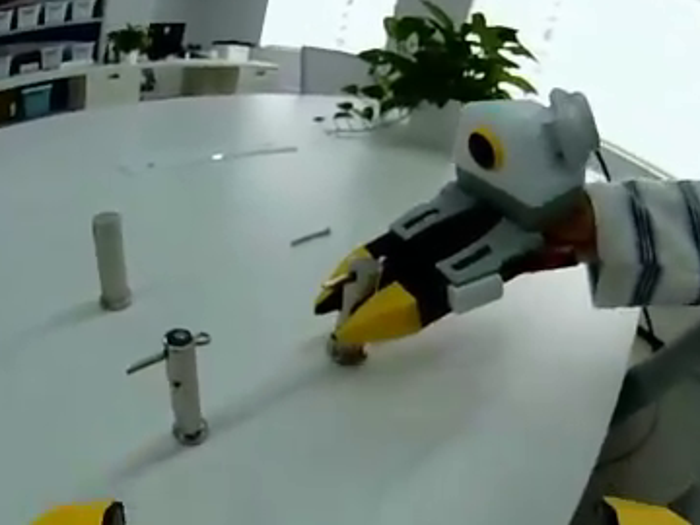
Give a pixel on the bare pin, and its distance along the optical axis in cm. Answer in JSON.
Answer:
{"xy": [113, 261], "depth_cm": 23.6}

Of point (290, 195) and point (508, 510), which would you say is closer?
point (508, 510)

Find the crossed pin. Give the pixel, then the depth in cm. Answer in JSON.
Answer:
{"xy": [183, 384], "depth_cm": 15.9}

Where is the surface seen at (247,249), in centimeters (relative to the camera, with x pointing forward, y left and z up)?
(35.3, 8.9, 1.2)

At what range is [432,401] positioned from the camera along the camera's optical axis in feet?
0.78

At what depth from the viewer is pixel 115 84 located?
2.27m

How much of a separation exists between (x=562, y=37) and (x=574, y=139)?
255.1 cm

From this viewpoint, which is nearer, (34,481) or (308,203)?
(34,481)

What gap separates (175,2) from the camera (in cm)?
418.3

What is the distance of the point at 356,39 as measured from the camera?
313.4 cm

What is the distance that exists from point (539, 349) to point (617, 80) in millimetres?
2402

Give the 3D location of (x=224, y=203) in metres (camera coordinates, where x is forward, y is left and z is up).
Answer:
(0.432, 0.135, 0.067)

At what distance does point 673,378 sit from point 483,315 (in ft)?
0.61

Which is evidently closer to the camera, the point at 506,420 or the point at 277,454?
the point at 277,454

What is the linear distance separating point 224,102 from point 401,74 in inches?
18.64

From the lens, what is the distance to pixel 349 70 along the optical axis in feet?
5.63

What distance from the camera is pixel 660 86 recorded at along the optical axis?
67.02 inches

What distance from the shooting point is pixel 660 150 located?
1.81 m

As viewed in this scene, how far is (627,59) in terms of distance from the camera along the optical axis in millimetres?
1791
